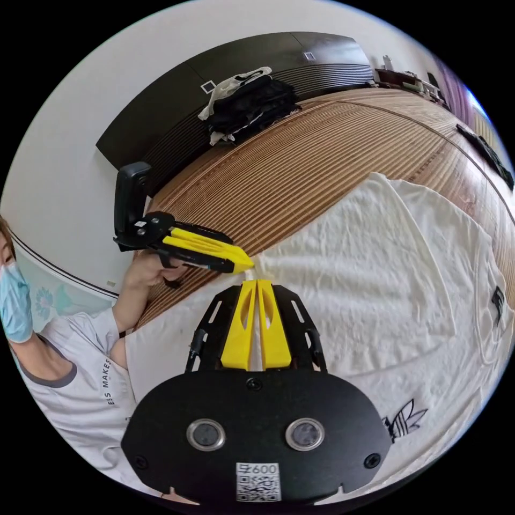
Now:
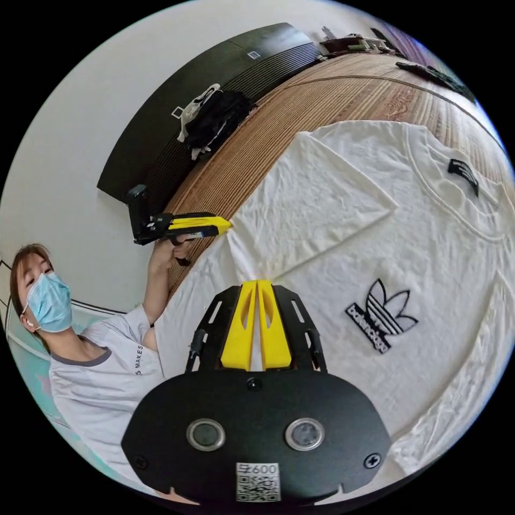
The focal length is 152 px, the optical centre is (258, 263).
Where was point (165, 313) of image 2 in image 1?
[140, 333]
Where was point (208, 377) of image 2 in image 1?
on the gripper
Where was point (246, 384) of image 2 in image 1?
on the gripper
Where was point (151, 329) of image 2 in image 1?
[120, 339]
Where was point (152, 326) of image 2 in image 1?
[122, 336]
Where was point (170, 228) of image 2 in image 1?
moved
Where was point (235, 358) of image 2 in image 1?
on the gripper
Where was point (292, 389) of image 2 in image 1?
on the gripper
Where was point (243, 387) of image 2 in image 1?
on the gripper
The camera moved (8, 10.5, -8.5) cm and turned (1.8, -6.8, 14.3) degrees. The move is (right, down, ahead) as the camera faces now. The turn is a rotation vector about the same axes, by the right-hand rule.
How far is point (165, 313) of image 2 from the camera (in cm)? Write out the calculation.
Match in image 1: (140, 333)
Lens distortion: too large to triangulate
Depth ≈ 41.9 cm
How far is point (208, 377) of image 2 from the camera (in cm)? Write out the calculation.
Match in image 1: it moves with the camera, so can't triangulate
Depth ≈ 4.6 cm
